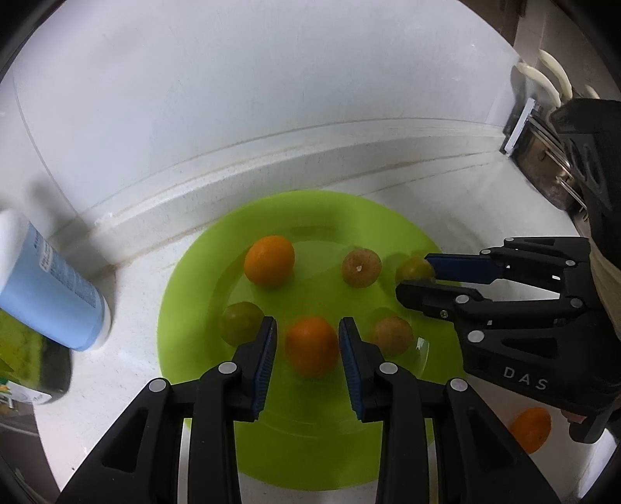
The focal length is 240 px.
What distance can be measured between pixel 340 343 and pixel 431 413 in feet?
0.180

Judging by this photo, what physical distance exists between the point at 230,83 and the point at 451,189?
0.276 metres

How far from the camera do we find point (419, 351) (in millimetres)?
143

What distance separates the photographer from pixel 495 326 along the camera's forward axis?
0.246 feet

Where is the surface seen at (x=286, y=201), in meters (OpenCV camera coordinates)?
(-0.018, -0.052, 0.195)

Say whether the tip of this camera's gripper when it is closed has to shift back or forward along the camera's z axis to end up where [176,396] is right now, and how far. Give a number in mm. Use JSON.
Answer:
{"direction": "back", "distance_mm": 66}

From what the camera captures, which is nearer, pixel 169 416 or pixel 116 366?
pixel 169 416

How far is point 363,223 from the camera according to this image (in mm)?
191

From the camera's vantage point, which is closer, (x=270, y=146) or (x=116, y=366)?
(x=116, y=366)

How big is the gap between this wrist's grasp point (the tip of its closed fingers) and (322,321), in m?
0.009

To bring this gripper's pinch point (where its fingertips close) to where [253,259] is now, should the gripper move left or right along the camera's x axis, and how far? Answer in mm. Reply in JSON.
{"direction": "left", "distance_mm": 34}

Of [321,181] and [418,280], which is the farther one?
[321,181]

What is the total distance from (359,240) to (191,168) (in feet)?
0.497

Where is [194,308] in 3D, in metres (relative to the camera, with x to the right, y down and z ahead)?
(-0.076, 0.031, 0.145)

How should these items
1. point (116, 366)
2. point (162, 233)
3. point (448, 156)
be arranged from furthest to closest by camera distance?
point (448, 156)
point (162, 233)
point (116, 366)

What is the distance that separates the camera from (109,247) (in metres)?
0.159

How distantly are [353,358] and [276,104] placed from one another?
183 millimetres

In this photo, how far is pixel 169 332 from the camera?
132mm

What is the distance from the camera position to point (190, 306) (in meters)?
0.145

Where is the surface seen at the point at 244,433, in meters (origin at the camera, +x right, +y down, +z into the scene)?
(-0.036, 0.097, 0.107)

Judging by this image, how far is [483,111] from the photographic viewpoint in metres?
0.262

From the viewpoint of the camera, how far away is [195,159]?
0.537ft

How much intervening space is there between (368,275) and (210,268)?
0.110 metres

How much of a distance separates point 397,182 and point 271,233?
0.163 metres

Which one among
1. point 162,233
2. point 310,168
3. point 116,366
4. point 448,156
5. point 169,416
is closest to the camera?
point 169,416

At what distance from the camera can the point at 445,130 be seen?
0.258 meters

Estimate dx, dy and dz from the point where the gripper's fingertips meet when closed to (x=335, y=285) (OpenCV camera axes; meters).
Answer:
(0.021, -0.019, 0.041)
